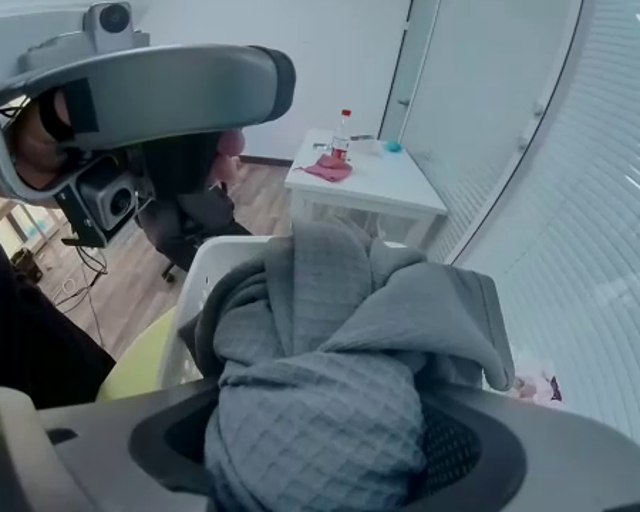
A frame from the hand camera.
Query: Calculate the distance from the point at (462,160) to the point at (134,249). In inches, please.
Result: Just about 79.2 in.
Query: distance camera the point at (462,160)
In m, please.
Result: Roughly 0.661 m from the viewpoint.
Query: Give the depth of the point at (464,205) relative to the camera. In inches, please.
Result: It's about 25.3 in away.
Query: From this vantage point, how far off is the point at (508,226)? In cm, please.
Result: Looks like 46.2 cm.
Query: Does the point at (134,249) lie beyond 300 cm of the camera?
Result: no
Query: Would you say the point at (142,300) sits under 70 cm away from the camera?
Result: no
